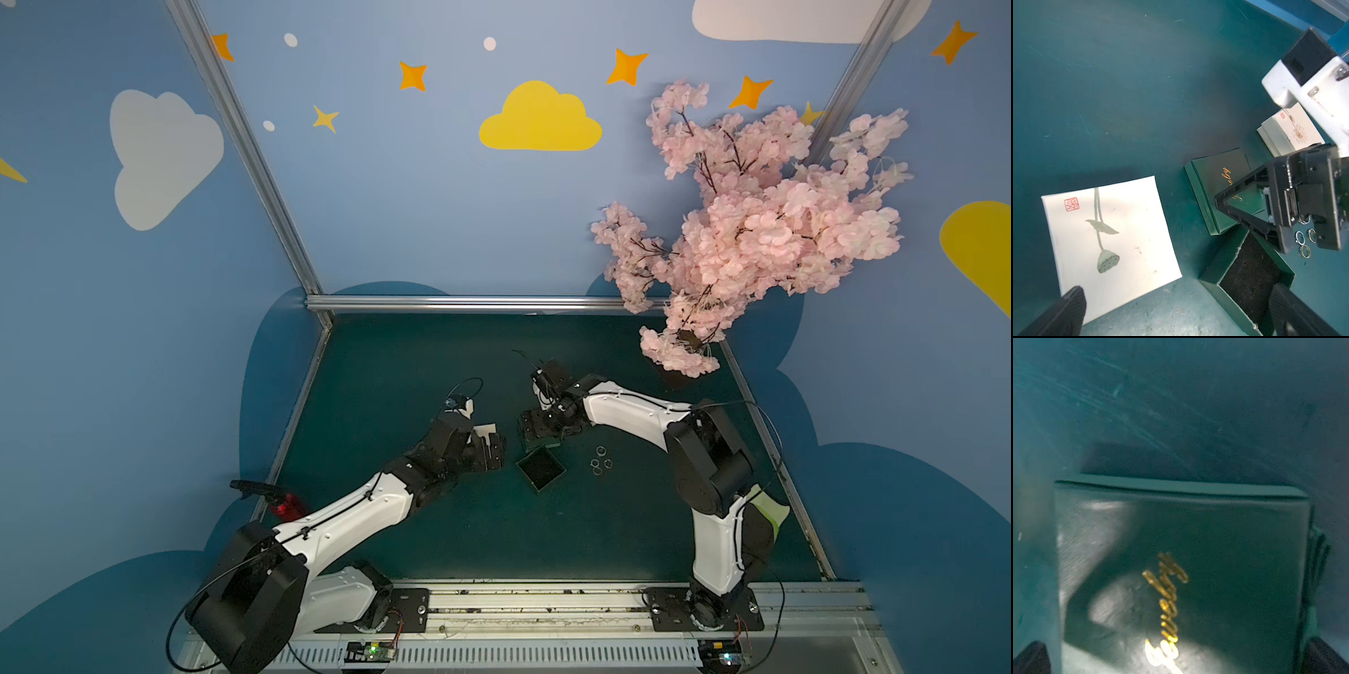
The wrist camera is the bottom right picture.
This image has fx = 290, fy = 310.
| point (1053, 567) depth (from camera) | 12 cm |
| depth to point (1216, 588) | 9 cm |
| point (1217, 342) range from camera | 10 cm |
| distance the glossy square green lid at (1181, 565) to point (1053, 567) | 7 cm |
| depth at the glossy square green lid at (1181, 565) | 8 cm |
